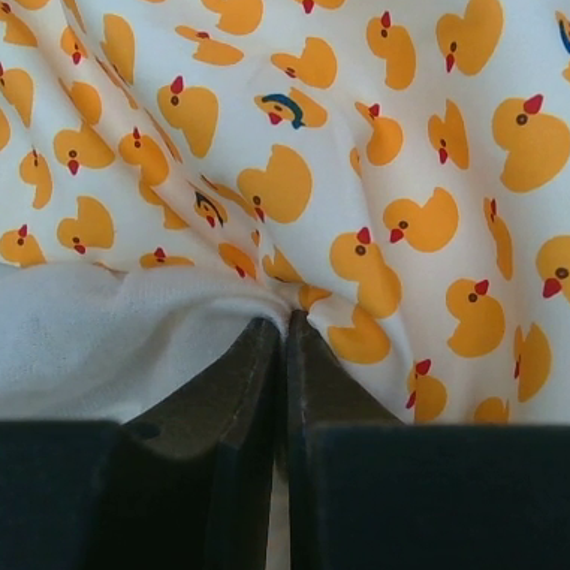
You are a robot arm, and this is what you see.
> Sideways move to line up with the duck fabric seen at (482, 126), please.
Right: 4.7 cm.
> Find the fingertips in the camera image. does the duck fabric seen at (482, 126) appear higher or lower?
Higher.
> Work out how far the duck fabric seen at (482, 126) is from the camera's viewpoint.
~13.5 cm.
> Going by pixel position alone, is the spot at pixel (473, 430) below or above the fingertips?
Below.
